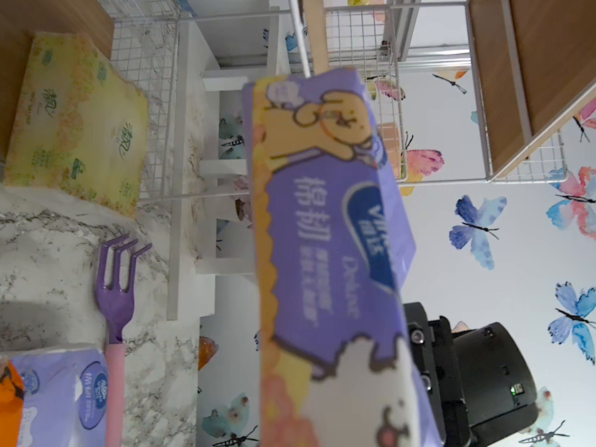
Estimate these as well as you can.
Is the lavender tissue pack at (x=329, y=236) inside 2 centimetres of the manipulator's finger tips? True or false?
false

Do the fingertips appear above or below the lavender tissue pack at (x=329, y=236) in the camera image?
below

